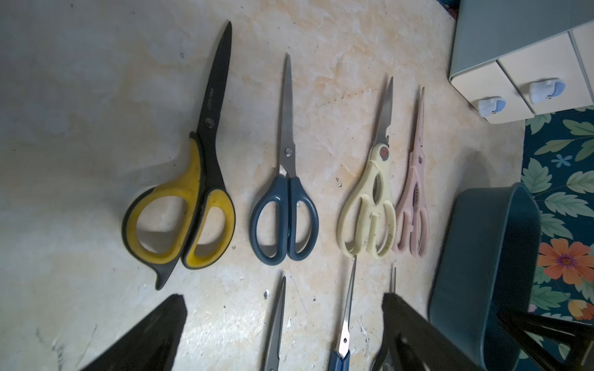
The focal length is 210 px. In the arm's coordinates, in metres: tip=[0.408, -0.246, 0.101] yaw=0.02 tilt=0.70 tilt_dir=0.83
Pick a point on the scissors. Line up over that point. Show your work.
Scissors: at (199, 186)
Going straight down, the gripper lands at: (236, 255)
Offset right in the picture ≈ -0.029 m
Offset up in the picture ≈ 0.052 m
Picture right, in the arm's axes = (cos(yaw), sin(yaw)) = (cos(0.02), sin(0.02)) = (1.000, 0.020)
Picture up, in the arm's axes = (-sin(yaw), cos(yaw)) = (-0.020, 1.000)
Move = offset right × picture right + offset up × picture up = -0.029 × (1.000, 0.020) + 0.052 × (-0.020, 1.000) = (-0.030, 0.051) m
Target = tip + move = (0.408, -0.246) + (-0.030, 0.051) = (0.378, -0.195) m
Length of the move = √((-0.030)² + 0.051²) = 0.059 m
Lined up to begin with (within 0.02 m)? 0.059 ≥ 0.02, so no
